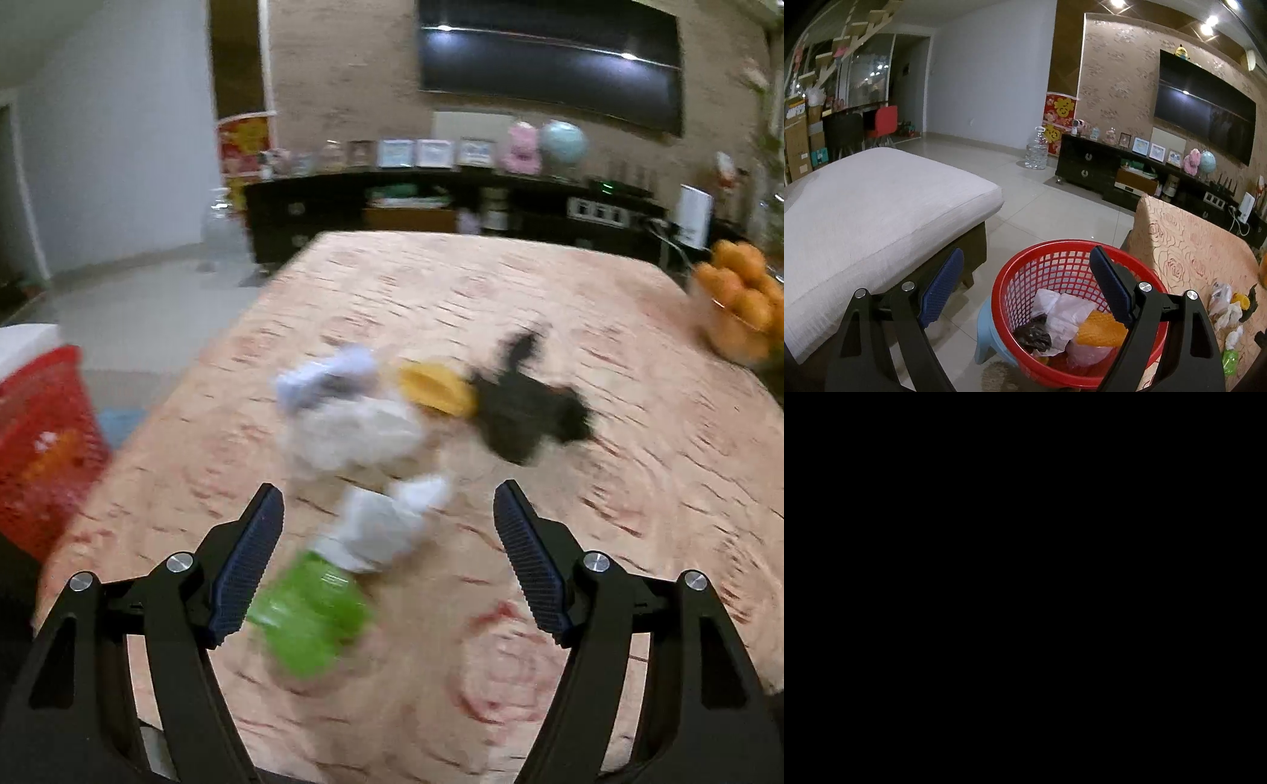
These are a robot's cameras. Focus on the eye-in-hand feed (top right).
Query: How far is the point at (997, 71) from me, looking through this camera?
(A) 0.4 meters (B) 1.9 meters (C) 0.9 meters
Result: (B)
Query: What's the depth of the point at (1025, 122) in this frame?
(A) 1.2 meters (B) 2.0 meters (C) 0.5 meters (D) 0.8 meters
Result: (B)
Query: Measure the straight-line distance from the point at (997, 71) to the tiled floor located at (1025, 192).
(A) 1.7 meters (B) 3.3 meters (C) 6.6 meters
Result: (A)
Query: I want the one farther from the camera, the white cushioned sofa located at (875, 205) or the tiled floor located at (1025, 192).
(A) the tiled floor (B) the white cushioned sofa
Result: (A)
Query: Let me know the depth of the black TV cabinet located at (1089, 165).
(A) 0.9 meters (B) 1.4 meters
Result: (B)
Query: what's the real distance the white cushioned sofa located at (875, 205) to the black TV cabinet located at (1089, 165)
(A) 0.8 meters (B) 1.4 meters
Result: (B)
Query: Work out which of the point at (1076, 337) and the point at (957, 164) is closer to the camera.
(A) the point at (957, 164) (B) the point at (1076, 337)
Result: (B)
